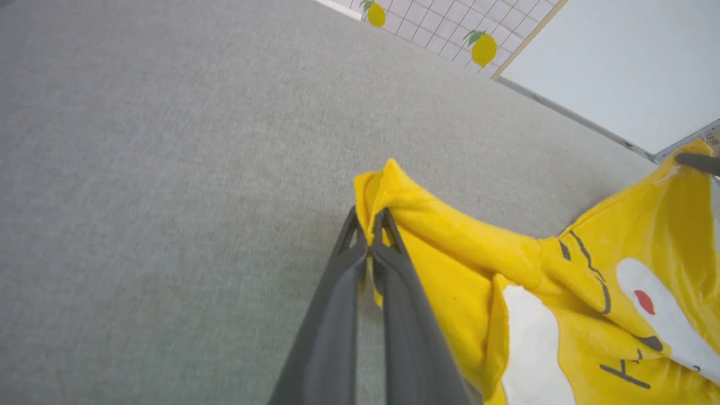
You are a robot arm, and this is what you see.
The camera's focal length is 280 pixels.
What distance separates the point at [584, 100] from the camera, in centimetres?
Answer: 112.4 centimetres
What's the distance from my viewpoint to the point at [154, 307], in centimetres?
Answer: 12.4 centimetres
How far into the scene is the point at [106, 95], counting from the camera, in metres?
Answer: 0.166 metres
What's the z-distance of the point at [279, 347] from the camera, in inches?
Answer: 5.4 inches
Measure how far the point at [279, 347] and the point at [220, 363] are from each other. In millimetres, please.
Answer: 27 millimetres
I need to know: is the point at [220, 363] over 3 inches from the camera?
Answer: yes
